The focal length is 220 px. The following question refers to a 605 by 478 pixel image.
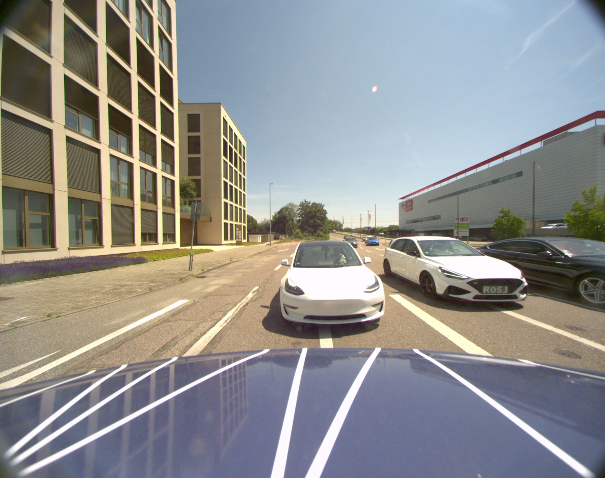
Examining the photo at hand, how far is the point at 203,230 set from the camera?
116ft

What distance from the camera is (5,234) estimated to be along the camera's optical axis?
34.7 feet

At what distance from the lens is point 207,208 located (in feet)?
116

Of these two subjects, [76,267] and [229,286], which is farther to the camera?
[76,267]

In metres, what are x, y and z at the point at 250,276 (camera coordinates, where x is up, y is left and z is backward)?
(-1.69, 2.34, -9.87)

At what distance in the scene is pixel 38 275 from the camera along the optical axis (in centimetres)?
808

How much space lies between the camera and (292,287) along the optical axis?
384 cm

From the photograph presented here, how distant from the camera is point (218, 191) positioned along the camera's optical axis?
116 feet

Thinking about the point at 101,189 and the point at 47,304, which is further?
the point at 101,189

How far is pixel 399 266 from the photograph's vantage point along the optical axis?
652 cm

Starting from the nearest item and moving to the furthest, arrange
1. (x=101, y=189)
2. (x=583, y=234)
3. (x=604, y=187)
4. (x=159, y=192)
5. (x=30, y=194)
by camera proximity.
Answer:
1. (x=30, y=194)
2. (x=101, y=189)
3. (x=159, y=192)
4. (x=583, y=234)
5. (x=604, y=187)

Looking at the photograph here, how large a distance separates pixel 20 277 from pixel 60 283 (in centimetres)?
101

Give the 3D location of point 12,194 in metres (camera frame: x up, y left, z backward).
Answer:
(2.16, 14.22, -10.80)

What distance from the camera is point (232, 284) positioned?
829 centimetres

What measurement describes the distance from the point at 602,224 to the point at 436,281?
1516 inches

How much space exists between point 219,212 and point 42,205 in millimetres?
23202

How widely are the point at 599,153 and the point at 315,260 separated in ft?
274

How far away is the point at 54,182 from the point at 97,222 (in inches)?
133

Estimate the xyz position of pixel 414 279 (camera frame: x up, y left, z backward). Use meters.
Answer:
(-1.04, -2.92, -5.57)

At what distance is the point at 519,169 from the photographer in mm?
68315

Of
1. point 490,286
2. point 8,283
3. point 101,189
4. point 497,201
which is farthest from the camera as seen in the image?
point 497,201

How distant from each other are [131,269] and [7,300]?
18.3ft

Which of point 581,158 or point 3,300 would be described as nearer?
point 3,300
